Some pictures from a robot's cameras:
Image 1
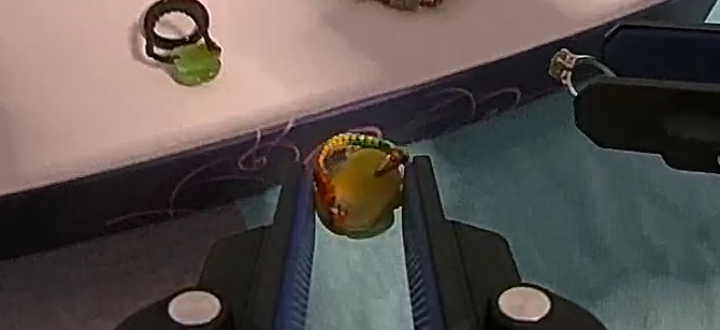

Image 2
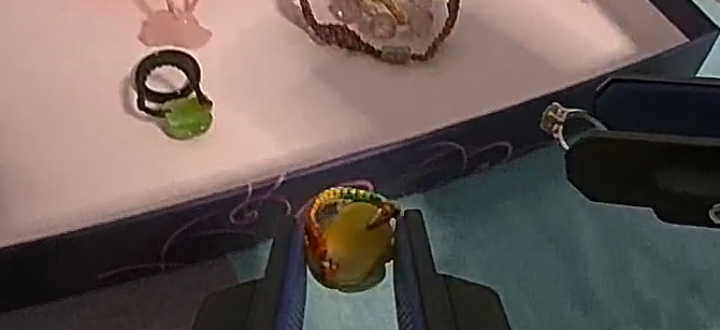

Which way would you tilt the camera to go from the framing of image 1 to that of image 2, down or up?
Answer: up
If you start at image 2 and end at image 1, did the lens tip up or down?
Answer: down
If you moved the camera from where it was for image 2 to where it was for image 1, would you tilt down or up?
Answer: down
